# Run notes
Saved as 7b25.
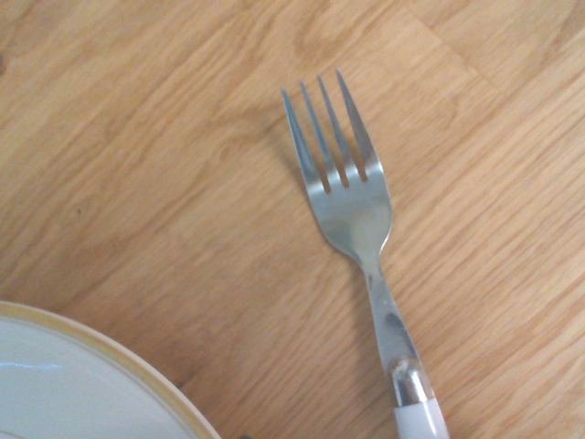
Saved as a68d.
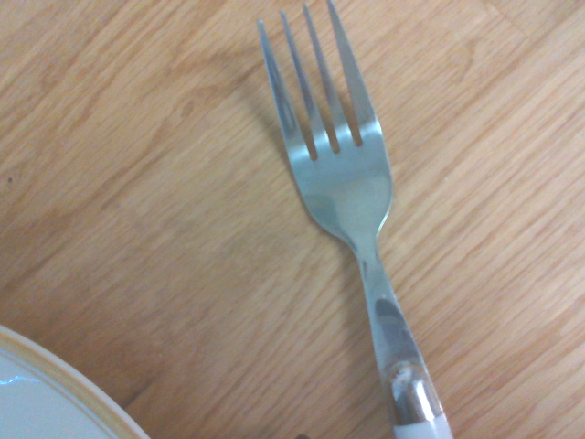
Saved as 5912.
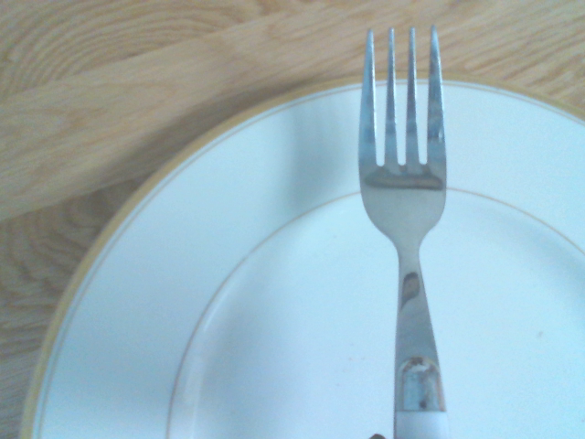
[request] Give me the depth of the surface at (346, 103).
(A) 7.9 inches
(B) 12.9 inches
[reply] A
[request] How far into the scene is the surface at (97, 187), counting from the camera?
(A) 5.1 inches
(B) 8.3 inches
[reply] B
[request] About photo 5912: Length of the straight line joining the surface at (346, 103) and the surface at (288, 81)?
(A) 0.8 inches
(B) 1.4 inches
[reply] B
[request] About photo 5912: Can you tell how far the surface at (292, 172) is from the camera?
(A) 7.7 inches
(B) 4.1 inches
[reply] A
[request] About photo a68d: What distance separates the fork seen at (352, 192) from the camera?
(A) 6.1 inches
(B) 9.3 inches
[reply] A
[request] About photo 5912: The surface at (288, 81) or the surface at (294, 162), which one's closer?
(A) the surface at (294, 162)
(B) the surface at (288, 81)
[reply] A
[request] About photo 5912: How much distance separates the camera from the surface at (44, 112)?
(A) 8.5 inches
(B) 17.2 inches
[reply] A
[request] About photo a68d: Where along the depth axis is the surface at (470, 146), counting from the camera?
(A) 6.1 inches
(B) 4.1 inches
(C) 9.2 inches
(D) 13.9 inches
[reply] A
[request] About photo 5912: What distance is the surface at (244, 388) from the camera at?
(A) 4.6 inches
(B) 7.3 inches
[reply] B
